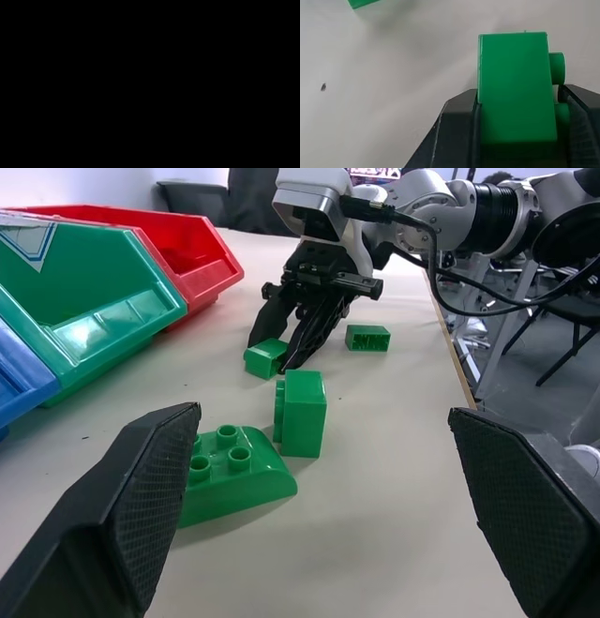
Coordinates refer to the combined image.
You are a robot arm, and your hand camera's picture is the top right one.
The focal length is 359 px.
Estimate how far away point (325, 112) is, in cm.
11.1
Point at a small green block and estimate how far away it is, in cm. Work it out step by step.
Position in the image: (514, 91)
Endpoints: (521, 33), (521, 156)
Size in the image = 156 - 33 = 123 px
Real size ≈ 3.2 cm
Depth = focal length · real size / size in the image = 359 · 3.2 / 123 = 9.3 cm
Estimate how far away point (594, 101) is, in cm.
7.9
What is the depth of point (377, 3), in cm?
13.2
